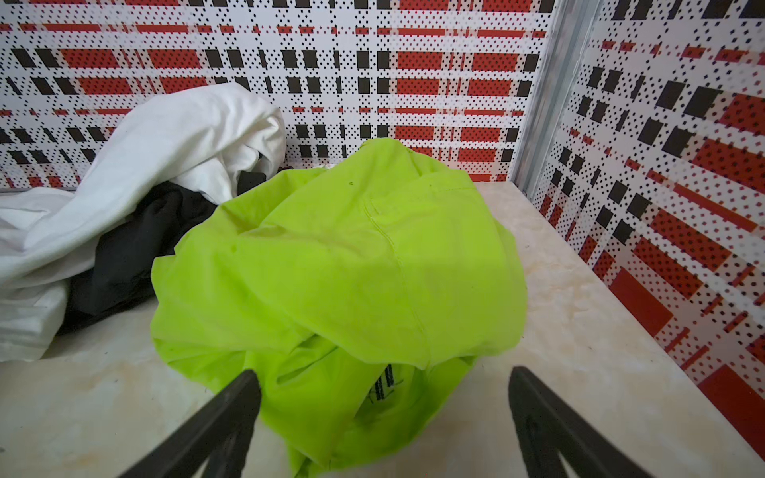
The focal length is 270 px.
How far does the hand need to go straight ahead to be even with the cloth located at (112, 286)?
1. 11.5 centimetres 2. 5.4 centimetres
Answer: 1
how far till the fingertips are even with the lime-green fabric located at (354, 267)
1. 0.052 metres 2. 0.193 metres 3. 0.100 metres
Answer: 1
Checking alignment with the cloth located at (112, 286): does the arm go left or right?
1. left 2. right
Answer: 1
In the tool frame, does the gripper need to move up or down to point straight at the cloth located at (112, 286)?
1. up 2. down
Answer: 2
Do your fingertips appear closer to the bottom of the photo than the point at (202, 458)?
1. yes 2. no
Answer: 2
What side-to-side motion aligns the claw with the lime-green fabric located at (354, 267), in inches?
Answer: 0.6 inches to the left
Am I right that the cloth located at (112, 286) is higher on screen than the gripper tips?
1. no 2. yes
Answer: 2
